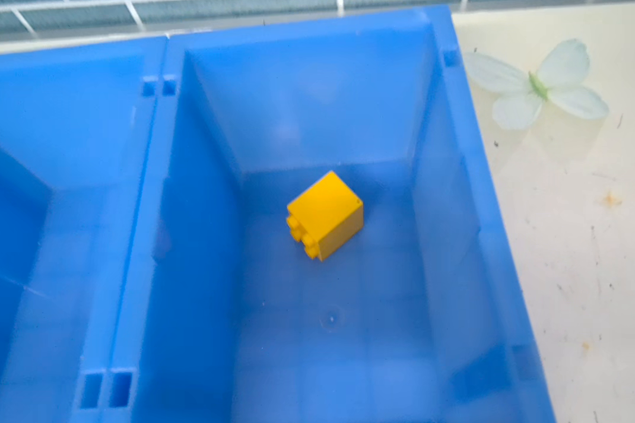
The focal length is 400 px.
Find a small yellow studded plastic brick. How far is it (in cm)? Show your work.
Pixel: (327, 210)
Edges: (303, 192), (345, 241)
Size in the image = sqrt((345 - 303)^2 + (241 - 192)^2) = 65 px
Physical size: about 4.1 cm
Distance from the camera = focal length * physical size / size in the image = 400 * 4.1 / 65 = 25.2 cm
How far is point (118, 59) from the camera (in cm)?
22.3
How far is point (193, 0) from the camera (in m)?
0.416
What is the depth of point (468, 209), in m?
0.177
